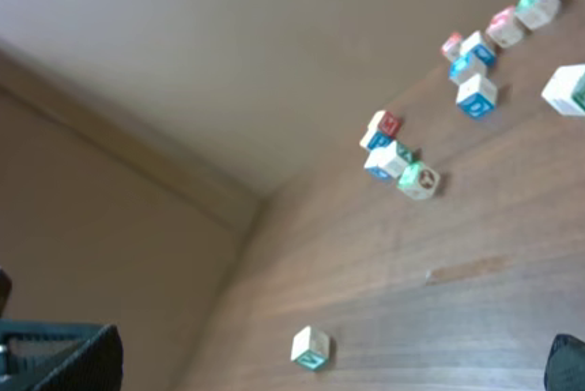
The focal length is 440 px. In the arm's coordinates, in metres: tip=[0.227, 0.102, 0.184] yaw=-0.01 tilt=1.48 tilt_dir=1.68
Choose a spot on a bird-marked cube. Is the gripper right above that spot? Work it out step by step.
Bird-marked cube: at (418, 180)
Going straight down, the gripper lands: below the picture
Offset right in the picture: about -0.078 m
Offset up in the picture: about 0.353 m
Picture right, in the arm's axes = (cos(yaw), sin(yaw)) = (cos(-0.01), sin(-0.01)) = (1.000, -0.010)
Picture up, in the arm's axes = (-sin(yaw), cos(yaw)) = (0.010, 1.000)
Move = offset right * picture right + offset up * picture up = -0.078 * (1.000, -0.010) + 0.353 * (0.010, 1.000) = (-0.074, 0.354) m
New position = tip + move = (0.227, 0.102) + (-0.074, 0.354) = (0.153, 0.456) m
Length of the move = sqrt((-0.074)^2 + 0.354^2) = 0.362 m
Lined up (within 0.02 m)? 0.362 >= 0.02, so no
